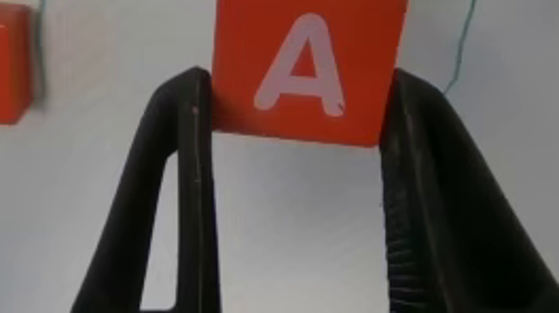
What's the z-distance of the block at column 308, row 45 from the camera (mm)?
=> Approximately 115mm
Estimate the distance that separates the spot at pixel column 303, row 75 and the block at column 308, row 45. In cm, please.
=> Approximately 0.5cm
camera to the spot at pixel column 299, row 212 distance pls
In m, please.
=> Approximately 0.207m
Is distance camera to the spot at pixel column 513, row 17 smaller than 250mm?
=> Yes
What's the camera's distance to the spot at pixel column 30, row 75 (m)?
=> Approximately 0.181m
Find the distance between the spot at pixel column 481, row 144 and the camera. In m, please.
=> Approximately 0.197m
